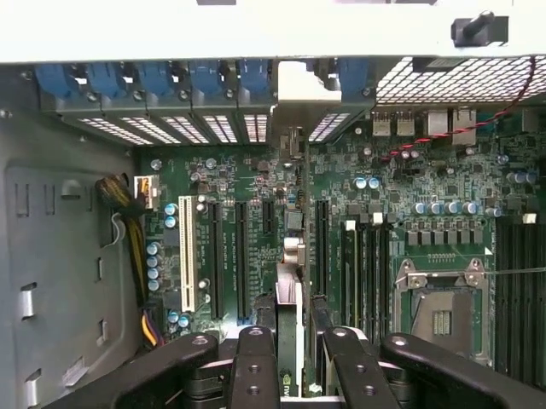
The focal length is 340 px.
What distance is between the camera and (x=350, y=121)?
0.186 meters

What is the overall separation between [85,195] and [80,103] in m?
0.061

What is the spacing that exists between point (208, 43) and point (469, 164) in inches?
9.37

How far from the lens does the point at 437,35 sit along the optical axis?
0.366 feet

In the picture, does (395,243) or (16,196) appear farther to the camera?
(395,243)

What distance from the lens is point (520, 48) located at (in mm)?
113

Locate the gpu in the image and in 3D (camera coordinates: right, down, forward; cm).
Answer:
(291, 290), at (0.8, 3.4, 14.0)

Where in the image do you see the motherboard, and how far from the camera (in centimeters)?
[443,204], 26.6 centimeters

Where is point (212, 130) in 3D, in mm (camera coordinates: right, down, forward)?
(-36, -48, 206)

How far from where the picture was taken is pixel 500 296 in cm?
26.5

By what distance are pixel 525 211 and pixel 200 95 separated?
10.49 inches

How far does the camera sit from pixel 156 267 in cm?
25.9

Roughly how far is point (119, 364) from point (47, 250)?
11.1 centimetres

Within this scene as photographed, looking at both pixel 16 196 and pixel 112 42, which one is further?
pixel 16 196

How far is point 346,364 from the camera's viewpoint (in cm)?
8.7

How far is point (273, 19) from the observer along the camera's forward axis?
0.109m

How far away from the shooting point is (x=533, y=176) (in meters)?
0.261

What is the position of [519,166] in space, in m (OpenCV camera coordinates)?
(0.200, -0.034, 0.267)
